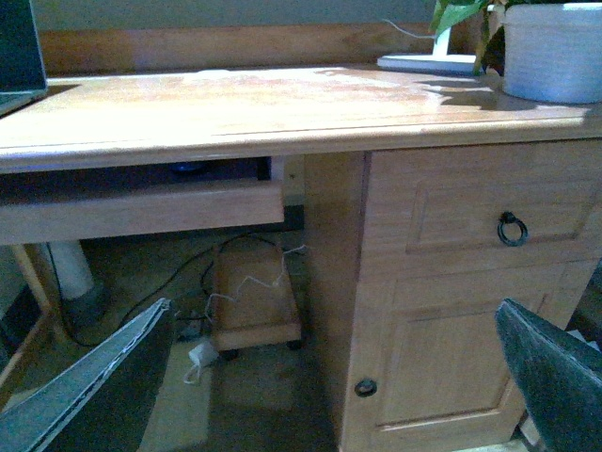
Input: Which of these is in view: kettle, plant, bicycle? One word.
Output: Plant
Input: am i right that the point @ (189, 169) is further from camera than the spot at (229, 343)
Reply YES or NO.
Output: NO.
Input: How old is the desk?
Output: Can't tell from the photo.
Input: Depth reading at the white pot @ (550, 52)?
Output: About 0.466 metres.
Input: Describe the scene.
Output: A wooden desk stands with a drawer and cupboard on its right side and a plant in a pale container on top. Cables and a low wooden platform lie in the open space underneath. Two dark gripper fingers show at the lower edges of the view.
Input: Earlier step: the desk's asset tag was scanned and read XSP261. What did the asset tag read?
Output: XSP261
